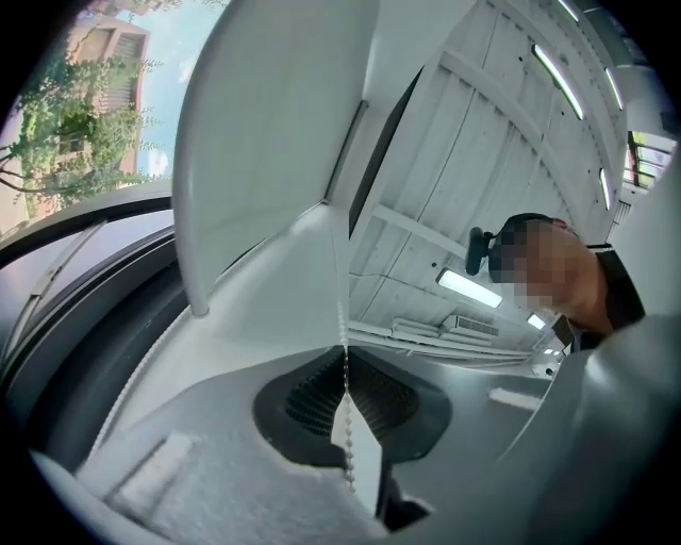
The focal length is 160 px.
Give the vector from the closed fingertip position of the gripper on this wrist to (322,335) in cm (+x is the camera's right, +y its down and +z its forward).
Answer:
(-3.3, 4.4, 11.1)

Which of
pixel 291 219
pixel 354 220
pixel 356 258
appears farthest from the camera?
pixel 356 258

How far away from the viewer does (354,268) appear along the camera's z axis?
66.63 inches

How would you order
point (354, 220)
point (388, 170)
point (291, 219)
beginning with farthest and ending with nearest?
1. point (354, 220)
2. point (388, 170)
3. point (291, 219)

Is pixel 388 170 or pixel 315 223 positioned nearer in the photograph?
pixel 315 223

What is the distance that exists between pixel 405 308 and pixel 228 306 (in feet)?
6.65

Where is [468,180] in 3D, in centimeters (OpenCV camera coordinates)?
(123.3, -85.0, 118.3)

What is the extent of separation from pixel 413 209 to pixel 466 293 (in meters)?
1.09

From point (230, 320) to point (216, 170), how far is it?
198mm

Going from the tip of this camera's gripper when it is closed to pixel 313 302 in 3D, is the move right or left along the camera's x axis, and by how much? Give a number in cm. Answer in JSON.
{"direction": "left", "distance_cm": 5.4}

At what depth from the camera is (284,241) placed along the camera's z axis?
421mm

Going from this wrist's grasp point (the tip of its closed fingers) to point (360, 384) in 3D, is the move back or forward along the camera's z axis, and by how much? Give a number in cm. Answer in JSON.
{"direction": "back", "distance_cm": 2.5}

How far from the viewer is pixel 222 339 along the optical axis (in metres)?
0.16

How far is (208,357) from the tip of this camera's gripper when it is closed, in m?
0.16

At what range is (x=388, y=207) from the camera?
136.4 centimetres

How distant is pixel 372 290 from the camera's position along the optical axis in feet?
5.94

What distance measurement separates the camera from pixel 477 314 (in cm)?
193.4

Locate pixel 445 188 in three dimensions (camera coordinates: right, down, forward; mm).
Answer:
(980, -746, 1252)

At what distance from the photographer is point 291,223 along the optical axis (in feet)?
1.80

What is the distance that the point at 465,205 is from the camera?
51.38 inches

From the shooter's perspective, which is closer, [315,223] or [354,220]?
[315,223]

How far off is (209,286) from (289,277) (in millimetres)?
144

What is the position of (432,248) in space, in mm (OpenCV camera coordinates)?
(969, -213, 1545)

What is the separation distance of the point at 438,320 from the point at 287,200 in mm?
2382

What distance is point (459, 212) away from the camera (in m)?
1.34

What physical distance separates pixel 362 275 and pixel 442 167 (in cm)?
131.5

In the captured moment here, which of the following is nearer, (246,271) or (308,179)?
(246,271)
